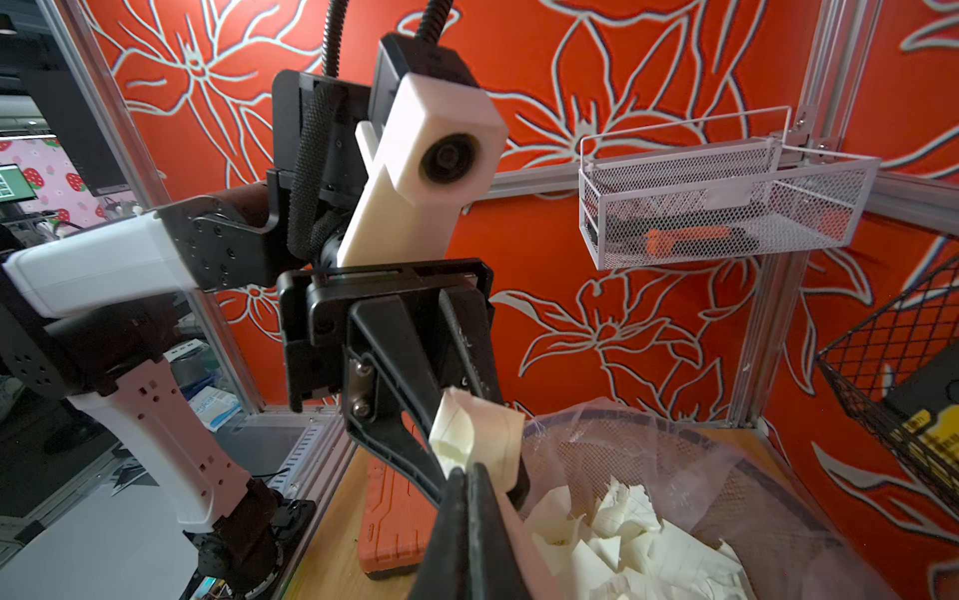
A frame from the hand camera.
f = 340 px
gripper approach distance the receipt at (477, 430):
10 mm.
